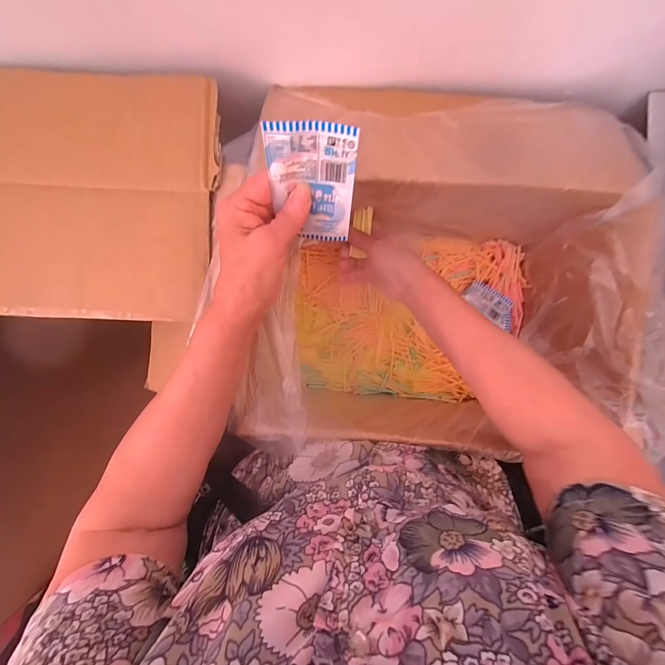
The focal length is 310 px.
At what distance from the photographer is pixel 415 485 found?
0.865ft

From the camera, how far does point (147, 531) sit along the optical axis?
0.250 meters

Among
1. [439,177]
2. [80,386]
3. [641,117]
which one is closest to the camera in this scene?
[439,177]

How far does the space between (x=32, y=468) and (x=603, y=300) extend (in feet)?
2.535

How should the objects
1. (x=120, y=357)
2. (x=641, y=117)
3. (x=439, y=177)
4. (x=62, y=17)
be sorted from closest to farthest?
(x=439, y=177)
(x=641, y=117)
(x=120, y=357)
(x=62, y=17)

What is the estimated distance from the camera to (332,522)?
0.227 metres

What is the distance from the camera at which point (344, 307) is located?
49.5cm

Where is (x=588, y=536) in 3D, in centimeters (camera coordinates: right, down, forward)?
(15.3, 12.2, 18.7)

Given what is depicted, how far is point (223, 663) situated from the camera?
0.153 metres

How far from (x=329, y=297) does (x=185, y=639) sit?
0.398 metres

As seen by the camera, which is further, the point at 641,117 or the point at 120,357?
the point at 120,357

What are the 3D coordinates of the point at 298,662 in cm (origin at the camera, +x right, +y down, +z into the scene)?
(-1.7, 16.4, 15.5)

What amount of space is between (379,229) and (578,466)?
1.060ft

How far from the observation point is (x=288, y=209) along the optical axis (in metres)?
0.252

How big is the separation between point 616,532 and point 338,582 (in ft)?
0.538

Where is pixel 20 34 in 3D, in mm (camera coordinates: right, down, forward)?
(-702, -670, 703)

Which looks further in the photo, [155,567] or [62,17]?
[62,17]

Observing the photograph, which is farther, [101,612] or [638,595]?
[101,612]

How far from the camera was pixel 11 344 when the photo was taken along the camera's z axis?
0.410 meters

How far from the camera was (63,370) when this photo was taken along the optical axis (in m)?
0.499

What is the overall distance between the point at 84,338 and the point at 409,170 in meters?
0.566

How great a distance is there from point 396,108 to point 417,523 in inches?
14.72

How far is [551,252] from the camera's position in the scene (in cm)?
40.9
